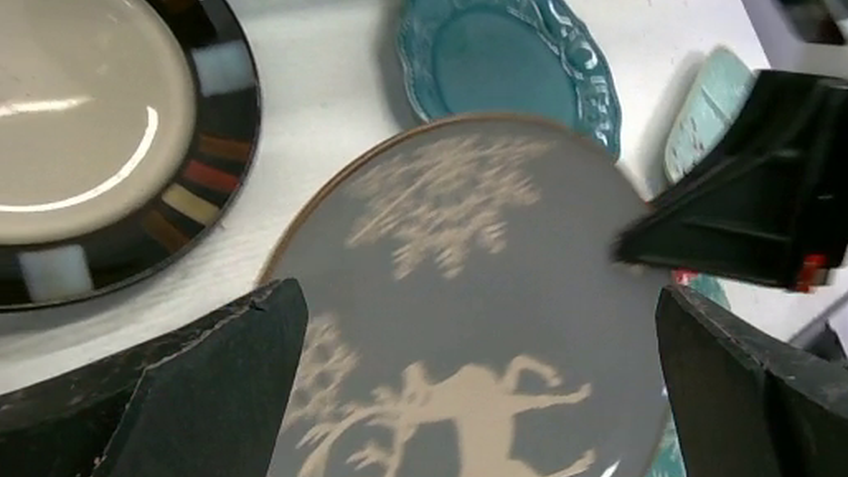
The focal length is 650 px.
The image puts the teal plate @ (489,43) at a depth of 50 cm.
